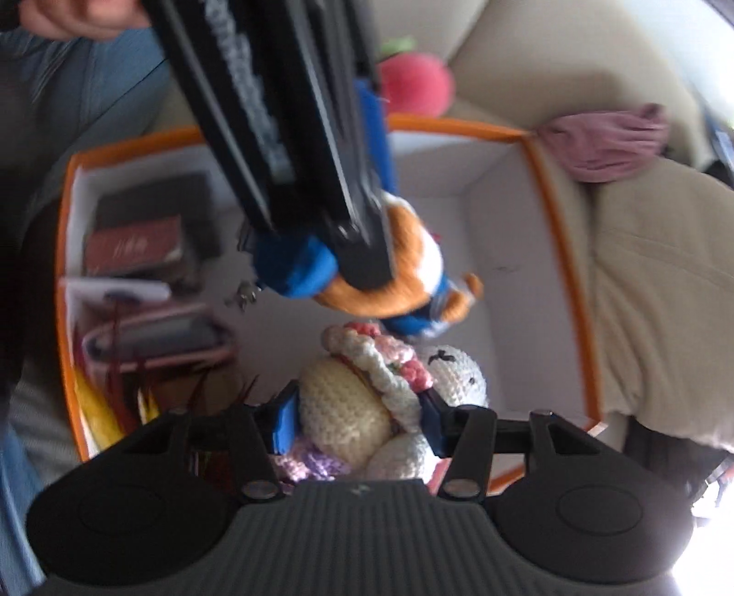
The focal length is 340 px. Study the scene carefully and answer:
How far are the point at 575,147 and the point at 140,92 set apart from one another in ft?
1.590

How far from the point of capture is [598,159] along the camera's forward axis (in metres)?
0.331

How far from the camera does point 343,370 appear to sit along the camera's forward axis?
0.118 meters

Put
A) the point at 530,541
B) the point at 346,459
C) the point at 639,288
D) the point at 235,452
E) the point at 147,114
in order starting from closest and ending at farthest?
the point at 530,541
the point at 235,452
the point at 346,459
the point at 147,114
the point at 639,288

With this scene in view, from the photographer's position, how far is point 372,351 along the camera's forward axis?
0.114 metres

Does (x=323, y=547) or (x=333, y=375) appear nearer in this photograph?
(x=323, y=547)

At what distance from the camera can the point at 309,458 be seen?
0.110m

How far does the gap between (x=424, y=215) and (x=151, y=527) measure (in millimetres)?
248

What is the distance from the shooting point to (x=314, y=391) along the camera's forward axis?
0.114 meters

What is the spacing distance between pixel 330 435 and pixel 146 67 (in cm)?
28.4

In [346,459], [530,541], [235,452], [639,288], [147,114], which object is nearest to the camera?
[530,541]

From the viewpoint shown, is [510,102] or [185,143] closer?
[185,143]

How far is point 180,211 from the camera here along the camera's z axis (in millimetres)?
162

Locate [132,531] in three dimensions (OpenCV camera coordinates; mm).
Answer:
(-42, 37, 40)

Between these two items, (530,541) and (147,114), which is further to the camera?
(147,114)

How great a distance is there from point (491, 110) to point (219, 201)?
0.375m

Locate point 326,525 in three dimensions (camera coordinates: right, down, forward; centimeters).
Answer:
(-0.8, 3.4, 4.9)

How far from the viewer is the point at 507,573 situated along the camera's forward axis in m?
0.037

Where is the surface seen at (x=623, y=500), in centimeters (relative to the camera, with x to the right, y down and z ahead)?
(4.9, 3.6, 4.6)

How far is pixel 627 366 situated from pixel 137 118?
471 mm

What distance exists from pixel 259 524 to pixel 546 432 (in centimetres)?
6.9

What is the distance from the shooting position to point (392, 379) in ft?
0.366

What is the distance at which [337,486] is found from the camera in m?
0.059
